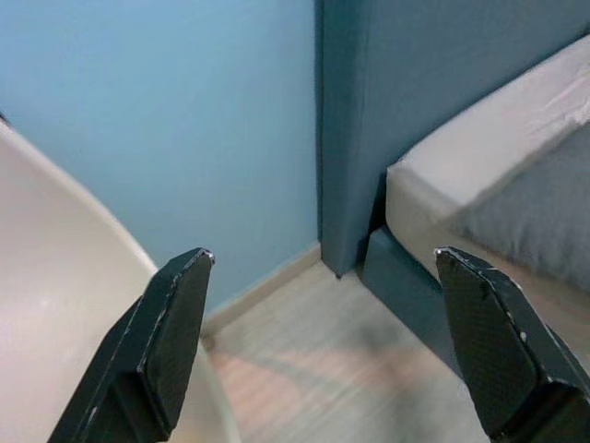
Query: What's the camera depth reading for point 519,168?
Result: 20.2 in
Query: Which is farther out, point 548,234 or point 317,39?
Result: point 317,39
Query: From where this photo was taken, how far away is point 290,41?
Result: 19.6 in
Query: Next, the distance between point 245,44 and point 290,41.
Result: 2.7 in
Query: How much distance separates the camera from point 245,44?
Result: 18.2 in
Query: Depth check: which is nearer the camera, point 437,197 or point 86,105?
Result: point 86,105
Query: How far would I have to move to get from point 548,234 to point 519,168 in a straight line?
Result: 6.1 in
